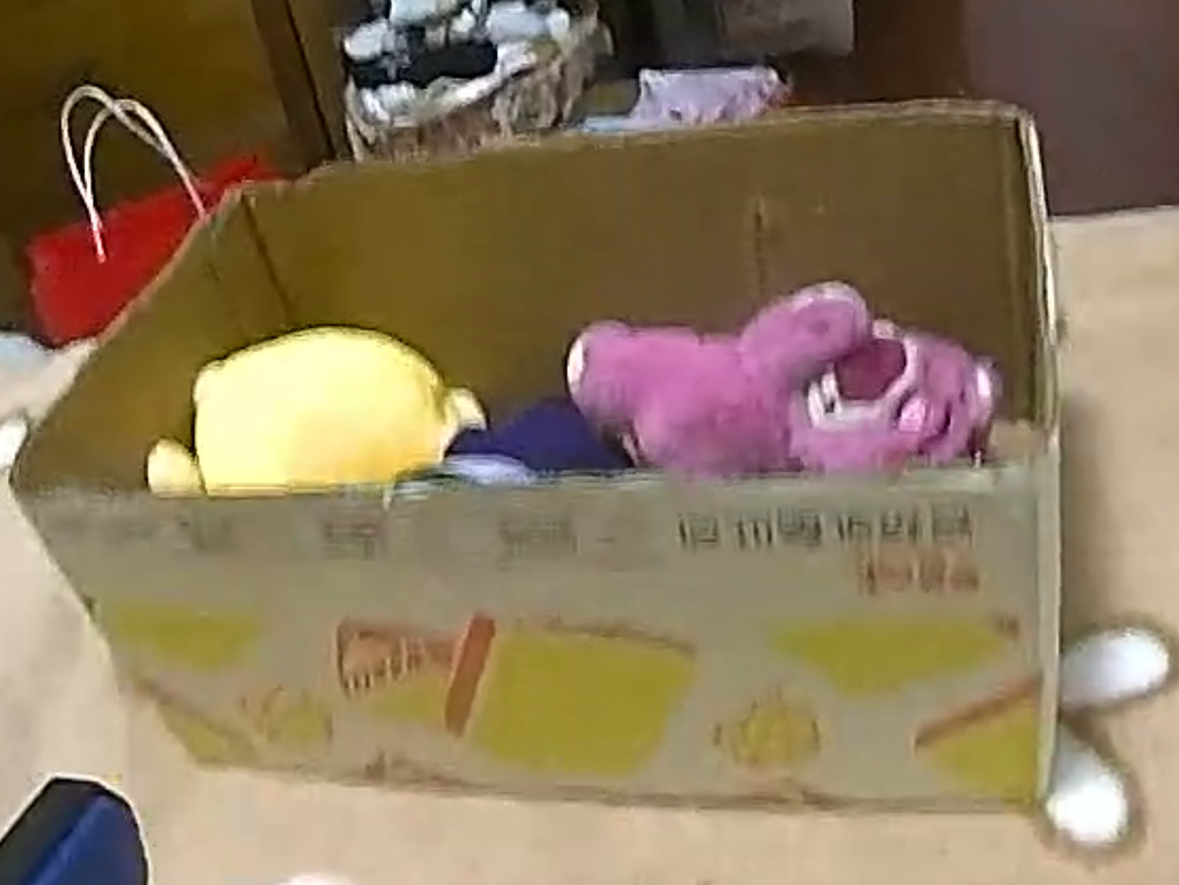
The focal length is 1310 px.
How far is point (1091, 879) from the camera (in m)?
0.275
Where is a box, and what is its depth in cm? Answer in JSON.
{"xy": [822, 640], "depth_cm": 26.5}
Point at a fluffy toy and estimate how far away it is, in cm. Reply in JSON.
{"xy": [316, 411], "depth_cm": 35.4}
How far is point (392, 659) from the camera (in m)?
0.295
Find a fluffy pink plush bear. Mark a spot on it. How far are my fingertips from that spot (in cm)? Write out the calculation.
Where the fingertips would meet: pixel (704, 777), depth: about 12.9 cm
Fluffy pink plush bear: pixel (822, 382), depth: about 33.8 cm
Ahead = object depth - fingertip depth = 33.8 - 12.9 = 20.9 cm
Right of the fingertips: about 3.2 cm
Down from the fingertips: about -4.6 cm
Total distance = sqrt(ahead^2 + right^2 + down^2) = sqrt(20.9^2 + 3.2^2 + (-4.6)^2) = 21.6 cm
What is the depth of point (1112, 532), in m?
0.356
